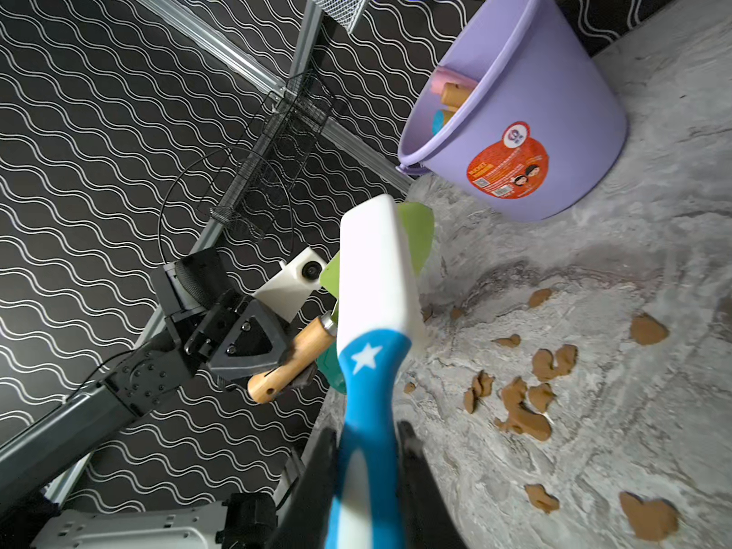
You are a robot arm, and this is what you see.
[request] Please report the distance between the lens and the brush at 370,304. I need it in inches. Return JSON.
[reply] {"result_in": 5.1}
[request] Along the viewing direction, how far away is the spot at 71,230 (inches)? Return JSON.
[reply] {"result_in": 23.6}
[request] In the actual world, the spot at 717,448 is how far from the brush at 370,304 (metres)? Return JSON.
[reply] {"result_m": 0.227}
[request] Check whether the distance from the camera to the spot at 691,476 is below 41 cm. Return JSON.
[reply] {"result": true}
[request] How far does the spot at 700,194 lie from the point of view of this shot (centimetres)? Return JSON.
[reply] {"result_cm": 24.4}
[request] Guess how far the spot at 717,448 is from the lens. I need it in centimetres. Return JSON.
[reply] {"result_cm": 18.2}
